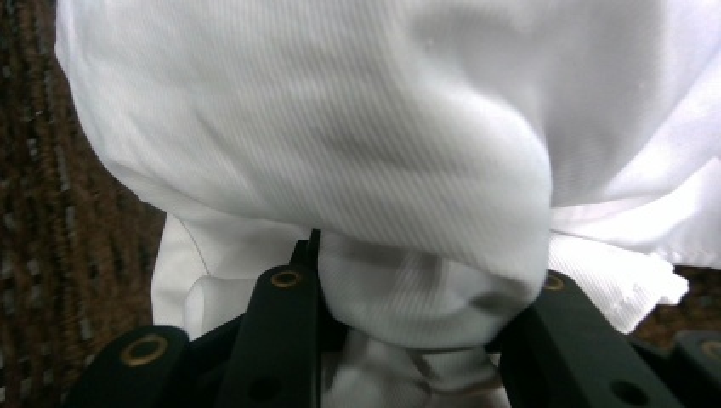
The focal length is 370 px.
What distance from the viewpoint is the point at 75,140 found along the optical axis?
134mm

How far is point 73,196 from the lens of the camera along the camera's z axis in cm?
13.3

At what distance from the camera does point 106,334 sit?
132 mm

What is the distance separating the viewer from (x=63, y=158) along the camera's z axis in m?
0.13

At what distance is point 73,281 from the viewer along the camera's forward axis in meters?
0.13

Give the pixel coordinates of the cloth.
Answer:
(357, 128)

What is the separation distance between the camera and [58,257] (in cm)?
13.2

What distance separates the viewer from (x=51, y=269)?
13.2 centimetres
